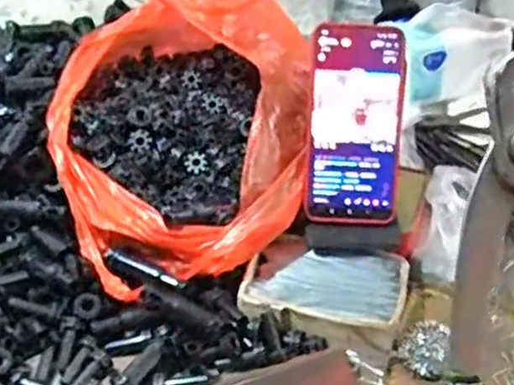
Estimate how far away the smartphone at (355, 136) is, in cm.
55.4
